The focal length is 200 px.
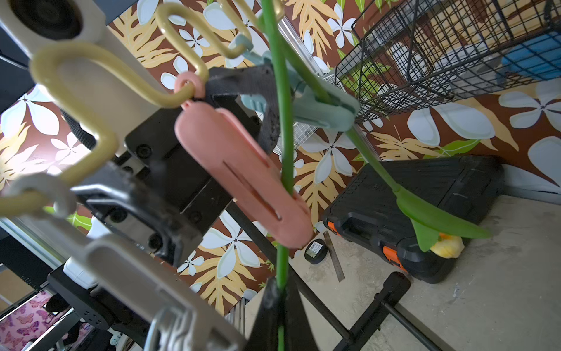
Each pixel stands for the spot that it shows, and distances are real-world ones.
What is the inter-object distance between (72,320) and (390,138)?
53.86 inches

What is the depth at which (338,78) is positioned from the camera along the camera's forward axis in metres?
0.584

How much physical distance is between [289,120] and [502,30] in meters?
0.404

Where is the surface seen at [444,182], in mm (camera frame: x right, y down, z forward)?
(350, 15, 417)

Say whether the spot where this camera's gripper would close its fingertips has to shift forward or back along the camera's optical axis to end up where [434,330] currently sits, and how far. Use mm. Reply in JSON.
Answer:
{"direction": "forward", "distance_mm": 222}

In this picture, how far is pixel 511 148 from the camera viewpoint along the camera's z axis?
0.370 meters

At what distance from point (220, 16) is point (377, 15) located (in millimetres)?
498

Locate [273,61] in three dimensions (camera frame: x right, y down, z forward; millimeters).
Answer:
(-2, -38, 72)

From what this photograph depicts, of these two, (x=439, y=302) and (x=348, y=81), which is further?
(x=348, y=81)

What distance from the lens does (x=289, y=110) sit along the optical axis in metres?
0.072

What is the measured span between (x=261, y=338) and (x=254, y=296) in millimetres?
777

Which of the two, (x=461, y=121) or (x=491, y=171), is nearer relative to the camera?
(x=491, y=171)

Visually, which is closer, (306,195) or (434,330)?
(434,330)

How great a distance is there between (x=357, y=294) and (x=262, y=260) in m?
0.407

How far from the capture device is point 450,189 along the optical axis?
15.59 inches

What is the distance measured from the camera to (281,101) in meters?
0.072

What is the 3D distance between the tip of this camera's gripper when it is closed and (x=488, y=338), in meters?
0.377

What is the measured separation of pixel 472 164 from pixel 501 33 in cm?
22.4

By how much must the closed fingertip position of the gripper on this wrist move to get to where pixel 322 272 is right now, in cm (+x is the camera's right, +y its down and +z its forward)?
(12.7, 21.9, 48.8)

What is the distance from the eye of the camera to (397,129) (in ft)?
1.927

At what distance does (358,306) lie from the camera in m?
0.432

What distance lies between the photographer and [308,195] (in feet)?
2.559

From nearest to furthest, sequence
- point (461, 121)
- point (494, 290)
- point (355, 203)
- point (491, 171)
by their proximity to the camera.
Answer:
point (494, 290)
point (491, 171)
point (461, 121)
point (355, 203)

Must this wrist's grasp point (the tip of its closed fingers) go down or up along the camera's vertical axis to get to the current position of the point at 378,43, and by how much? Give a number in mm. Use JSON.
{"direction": "up", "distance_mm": 303}

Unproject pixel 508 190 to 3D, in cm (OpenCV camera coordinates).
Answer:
(46.6, 2.9, 39.8)

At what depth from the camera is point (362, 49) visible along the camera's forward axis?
441 mm

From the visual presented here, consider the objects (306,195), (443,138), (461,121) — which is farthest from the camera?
(306,195)
